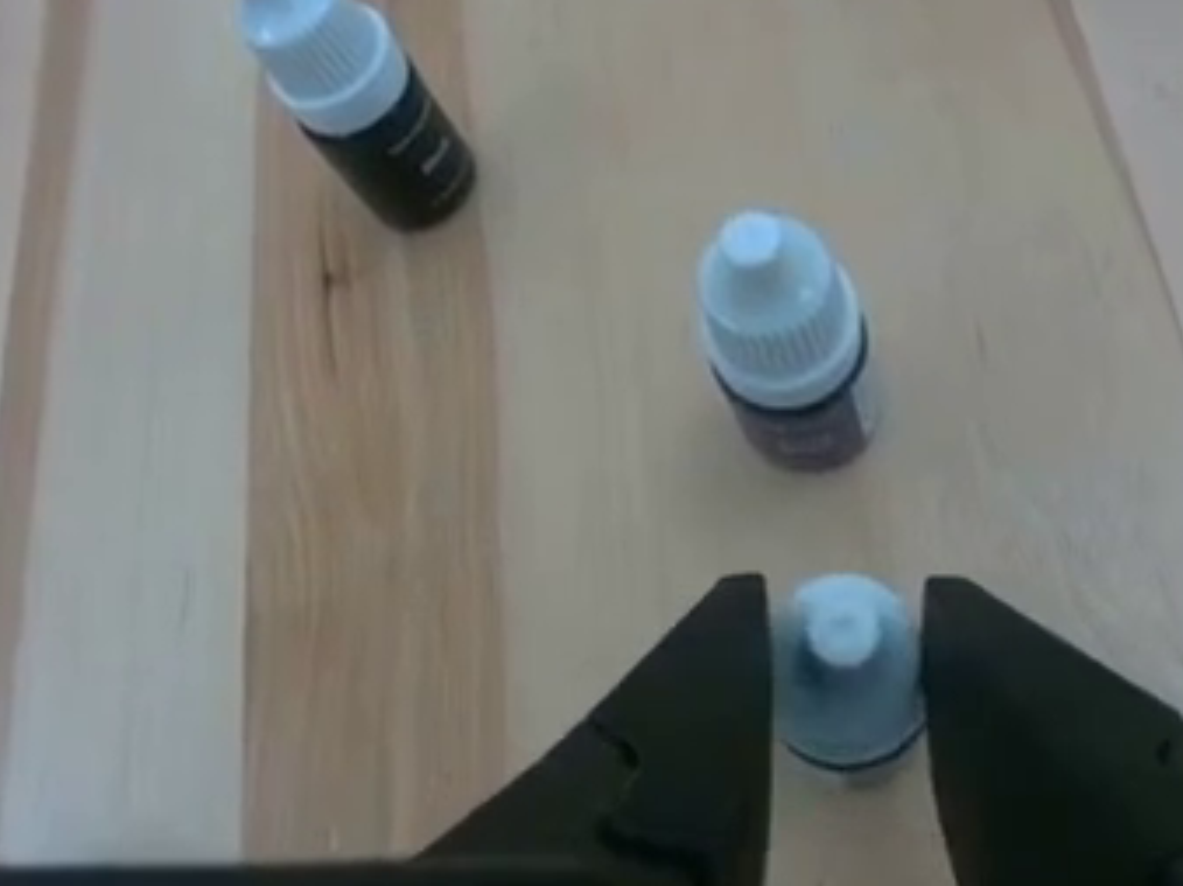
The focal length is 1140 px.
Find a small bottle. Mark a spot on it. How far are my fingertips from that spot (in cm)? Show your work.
Where the fingertips would meet: at (843, 619), depth ≈ 10.9 cm
Small bottle: at (355, 96), depth ≈ 15.2 cm
Forward = object depth - fingertip depth = 15.2 - 10.9 = 4.3 cm
Right of the fingertips ≈ -6.1 cm
Down from the fingertips ≈ -6.2 cm
Straight-line distance = sqrt(forward^2 + right^2 + down^2) = sqrt(4.3^2 + (-6.1)^2 + (-6.2)^2) = 9.7 cm
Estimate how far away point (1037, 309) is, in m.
0.155
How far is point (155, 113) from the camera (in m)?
0.197
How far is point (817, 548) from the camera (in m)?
0.149
